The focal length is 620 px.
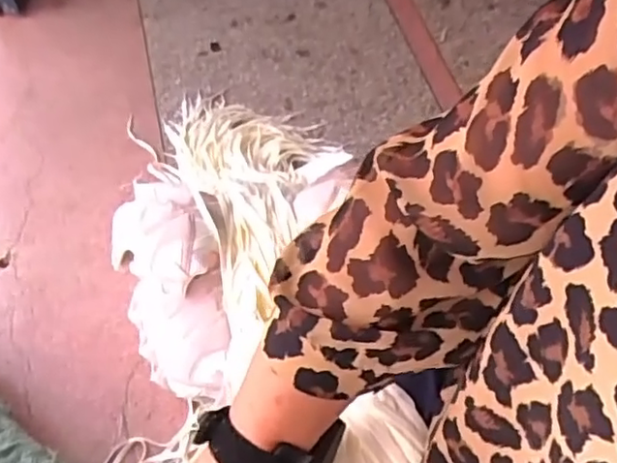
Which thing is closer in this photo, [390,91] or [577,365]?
[577,365]

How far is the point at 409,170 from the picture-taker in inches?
11.64

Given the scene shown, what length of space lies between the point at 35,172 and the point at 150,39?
42.7 centimetres

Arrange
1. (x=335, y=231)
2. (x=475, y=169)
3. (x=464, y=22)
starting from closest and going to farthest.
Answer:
(x=475, y=169)
(x=335, y=231)
(x=464, y=22)

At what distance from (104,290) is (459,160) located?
2.753 feet

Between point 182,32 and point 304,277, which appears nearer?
point 304,277

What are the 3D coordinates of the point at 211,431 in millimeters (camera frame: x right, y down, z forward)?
(-53, 110, 342)

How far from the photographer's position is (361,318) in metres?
0.309

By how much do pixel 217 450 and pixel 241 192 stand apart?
1.934 feet

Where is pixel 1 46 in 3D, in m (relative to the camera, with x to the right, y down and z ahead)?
(-0.660, -0.397, 1.337)

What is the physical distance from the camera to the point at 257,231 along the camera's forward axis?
2.806 feet

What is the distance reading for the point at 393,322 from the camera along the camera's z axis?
0.310 m

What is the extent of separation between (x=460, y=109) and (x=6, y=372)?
900 mm

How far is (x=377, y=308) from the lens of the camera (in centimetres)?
30.4

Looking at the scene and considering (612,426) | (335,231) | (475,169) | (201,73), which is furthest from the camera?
(201,73)

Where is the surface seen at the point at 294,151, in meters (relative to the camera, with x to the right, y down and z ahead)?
(-0.025, -0.148, 1.155)

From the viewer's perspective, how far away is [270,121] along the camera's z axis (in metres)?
1.209

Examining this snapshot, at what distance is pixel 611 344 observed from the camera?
209 mm

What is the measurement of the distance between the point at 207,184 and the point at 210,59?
0.361 metres

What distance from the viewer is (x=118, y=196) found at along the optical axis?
109.0cm

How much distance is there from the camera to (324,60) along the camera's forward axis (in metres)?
1.344

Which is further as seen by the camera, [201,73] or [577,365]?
[201,73]

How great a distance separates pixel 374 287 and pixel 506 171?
0.086m
